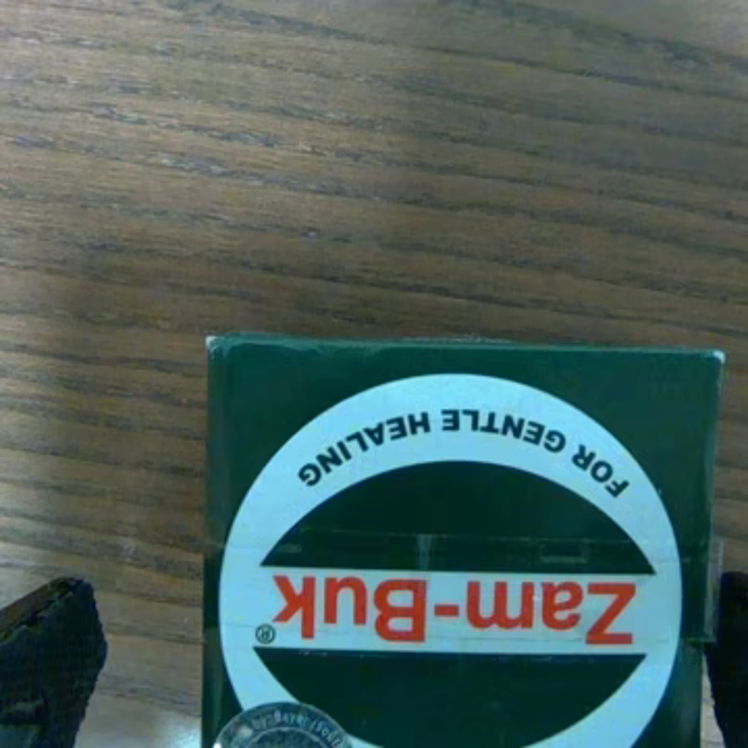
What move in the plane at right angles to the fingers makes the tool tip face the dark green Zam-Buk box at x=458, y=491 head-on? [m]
0.009 to the right, 0.025 up
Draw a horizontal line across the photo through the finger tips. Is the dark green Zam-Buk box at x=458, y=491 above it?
yes
